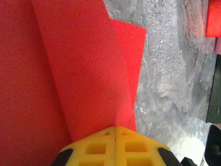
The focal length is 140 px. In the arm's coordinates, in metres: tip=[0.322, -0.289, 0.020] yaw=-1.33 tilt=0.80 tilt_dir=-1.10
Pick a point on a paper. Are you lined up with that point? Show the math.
Paper: pixel (78, 66)
Spot straight below the gripper: (109, 131)
Gap right in the picture ≈ -0.022 m
Gap up in the picture ≈ 0.050 m
Picture right, in the arm's axes = (cos(yaw), sin(yaw)) = (cos(-1.33), sin(-1.33)) = (0.238, -0.971)
Picture up, in the arm's axes = (-sin(yaw), cos(yaw)) = (0.971, 0.238)
Move = gap right × picture right + gap up × picture up = -0.022 × (0.238, -0.971) + 0.050 × (0.971, 0.238) = (0.043, 0.033) m
Goal = tip + move = (0.322, -0.289) + (0.043, 0.033) = (0.365, -0.256) m
Distance to move = √(0.043² + 0.033²) = 0.054 m
Lined up (within 0.02 m)? 0.054 ≥ 0.02, so no
